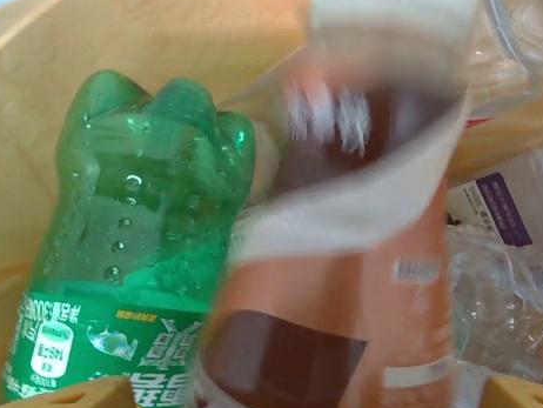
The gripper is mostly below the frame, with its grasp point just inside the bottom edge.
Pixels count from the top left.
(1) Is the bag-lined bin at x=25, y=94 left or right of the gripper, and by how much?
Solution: 9.5 cm to the left
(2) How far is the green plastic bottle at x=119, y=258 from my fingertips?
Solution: 6.8 cm
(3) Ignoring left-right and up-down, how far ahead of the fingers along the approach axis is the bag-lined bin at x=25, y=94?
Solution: 8.9 cm
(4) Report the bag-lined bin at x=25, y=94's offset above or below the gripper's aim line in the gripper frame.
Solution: 4.4 cm up
